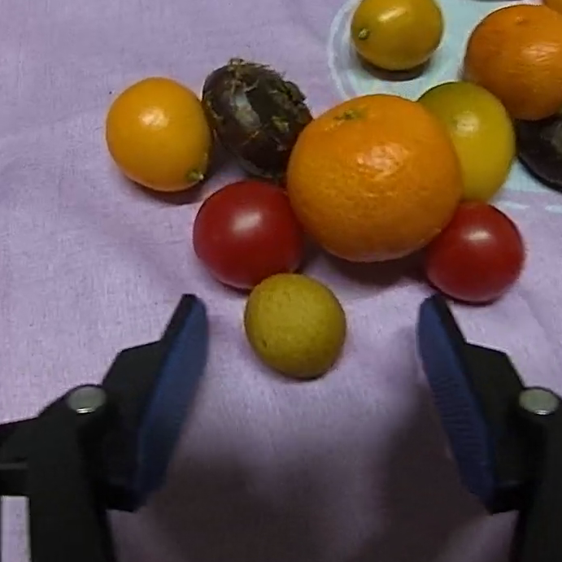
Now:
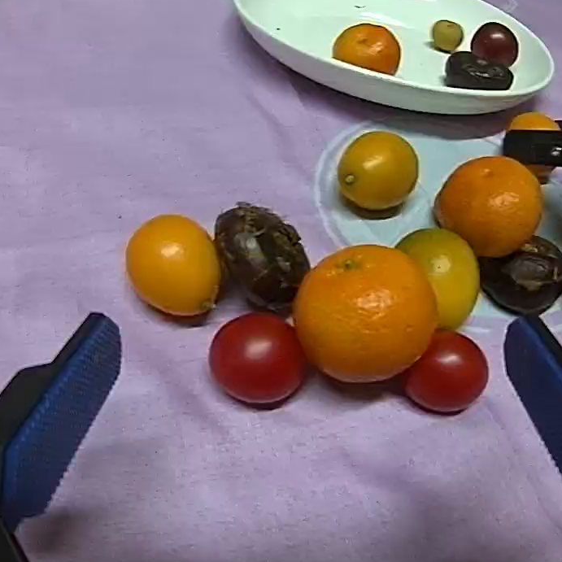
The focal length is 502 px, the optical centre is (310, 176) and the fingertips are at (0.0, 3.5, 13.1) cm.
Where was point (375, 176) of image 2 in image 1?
[392, 29]
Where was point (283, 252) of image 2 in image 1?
[281, 111]
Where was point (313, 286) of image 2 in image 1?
[307, 142]
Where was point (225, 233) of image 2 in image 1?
[212, 92]
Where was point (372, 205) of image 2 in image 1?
[391, 65]
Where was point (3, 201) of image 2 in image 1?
out of view
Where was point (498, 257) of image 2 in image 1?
[535, 120]
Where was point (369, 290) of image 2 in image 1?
[372, 143]
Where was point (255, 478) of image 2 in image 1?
[245, 378]
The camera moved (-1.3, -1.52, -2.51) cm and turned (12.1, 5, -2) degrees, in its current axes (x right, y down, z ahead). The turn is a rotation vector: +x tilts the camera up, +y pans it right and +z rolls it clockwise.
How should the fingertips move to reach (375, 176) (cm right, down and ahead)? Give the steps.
Match in image 1: (392, 29)
Lens distortion: too large to triangulate
Depth by eye ≈ 22.0 cm
Right of the camera = (x - centre x) × depth / focal length = (375 - 310) × 22.0 / 502 = 2.8 cm
Down from the camera = (y - centre y) × depth / focal length = (176 - 176) × 22.0 / 502 = 0.0 cm
From the fingertips = (right, down, depth) - fingertips = (2.8, 0.0, 22.0) - (0.0, 3.5, 13.1) = (2.8, -3.5, 8.9) cm
If I closed now, would that point be between the fingertips? no
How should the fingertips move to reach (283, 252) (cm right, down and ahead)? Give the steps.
Match in image 1: (281, 111)
Lens distortion: small
Without the rotation = (281, 111) rotated by (-12.1, -5, 2) degrees = (237, 216)
Shift in x = 237 - 283 = -46 px
Pixels from centre = 237 - 310 = -73 px
Depth = (focal length × move right - pixels from centre × move ahead) / shift = (502 × (-1.3) - (-73) × (-2.51)) / (-46) = (-652.6 - 183.23) / (-46) = -835.83 / (-46) = 18.2 cm
Right of the camera = (x - centre x) × depth / focal length = (283 - 310) × 18.2 / 502 = -1.0 cm
Down from the camera = (y - centre y) × depth / focal length = (252 - 176) × 18.2 / 502 = 2.8 cm
From the fingertips = (right, down, depth) - fingertips = (-1.0, 2.8, 18.2) - (0.0, 3.5, 13.1) = (-1.0, -0.7, 5.1) cm
If I closed now, would that point be between the fingertips? no
